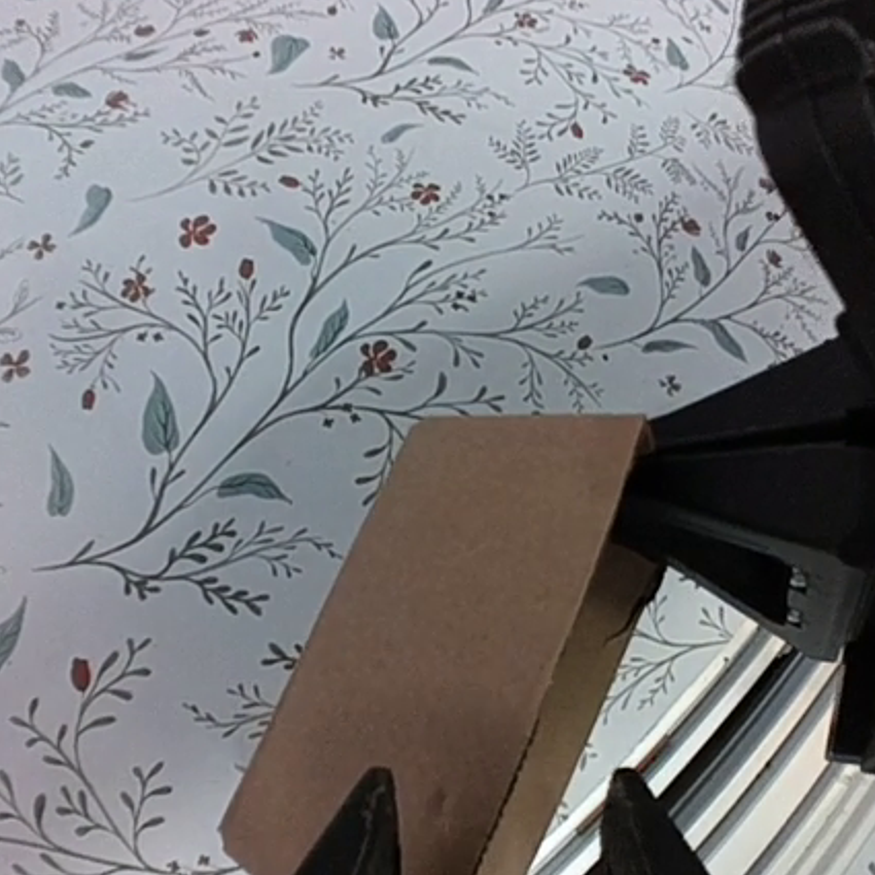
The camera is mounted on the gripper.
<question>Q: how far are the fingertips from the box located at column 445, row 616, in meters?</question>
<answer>about 0.036 meters</answer>
